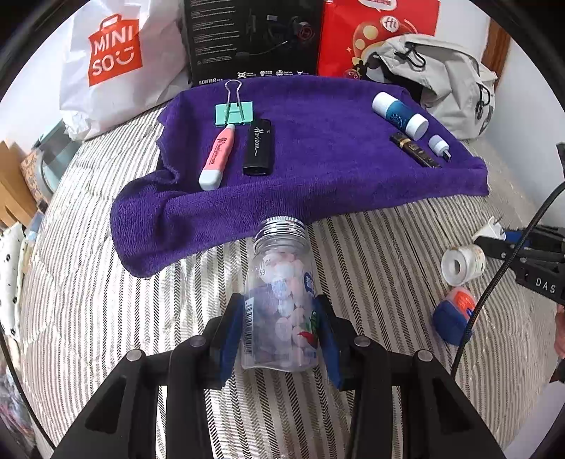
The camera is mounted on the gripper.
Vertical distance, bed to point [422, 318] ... 0.0 centimetres.
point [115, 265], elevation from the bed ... 0.0 centimetres.
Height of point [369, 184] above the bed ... 3.2 centimetres.
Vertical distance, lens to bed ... 12.8 centimetres.
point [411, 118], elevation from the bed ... 3.4 centimetres.
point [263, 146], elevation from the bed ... 1.6 centimetres.
